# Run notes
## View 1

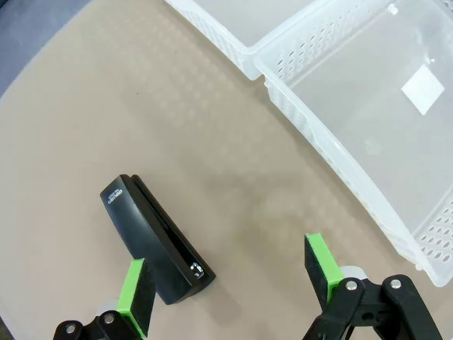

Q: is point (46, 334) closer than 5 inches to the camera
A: no
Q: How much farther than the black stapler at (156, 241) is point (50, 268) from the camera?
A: 2.2 inches
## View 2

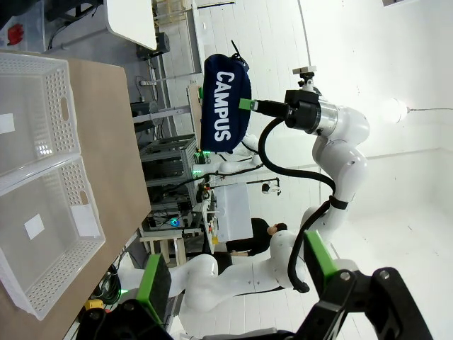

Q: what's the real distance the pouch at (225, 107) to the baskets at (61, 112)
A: 14.1 inches
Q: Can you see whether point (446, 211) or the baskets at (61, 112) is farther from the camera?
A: point (446, 211)
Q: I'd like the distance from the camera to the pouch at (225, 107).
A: 20.2 inches
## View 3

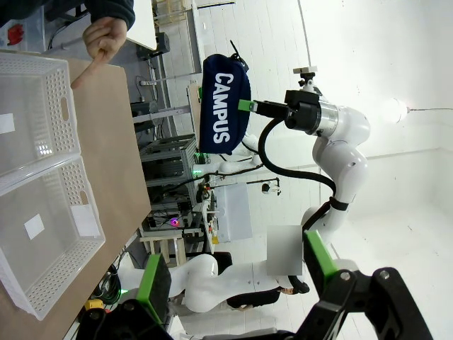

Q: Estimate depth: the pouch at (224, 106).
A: 19.9 inches
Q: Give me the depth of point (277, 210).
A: 178.9 inches
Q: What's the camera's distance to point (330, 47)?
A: 145.6 inches
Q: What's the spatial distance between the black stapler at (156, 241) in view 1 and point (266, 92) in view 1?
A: 6.3 inches
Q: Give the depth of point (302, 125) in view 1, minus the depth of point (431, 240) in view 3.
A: -121.7 inches
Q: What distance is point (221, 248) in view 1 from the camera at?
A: 9.5 inches
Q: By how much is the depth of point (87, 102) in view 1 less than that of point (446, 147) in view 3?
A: 138.6 inches
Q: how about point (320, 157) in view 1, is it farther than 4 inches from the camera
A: yes
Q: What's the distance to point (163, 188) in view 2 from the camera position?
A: 114.2 inches
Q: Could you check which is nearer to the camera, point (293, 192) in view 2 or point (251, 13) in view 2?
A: point (251, 13) in view 2
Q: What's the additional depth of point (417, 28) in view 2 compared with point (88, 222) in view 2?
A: 105.9 inches
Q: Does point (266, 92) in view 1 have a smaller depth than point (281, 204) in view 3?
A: yes
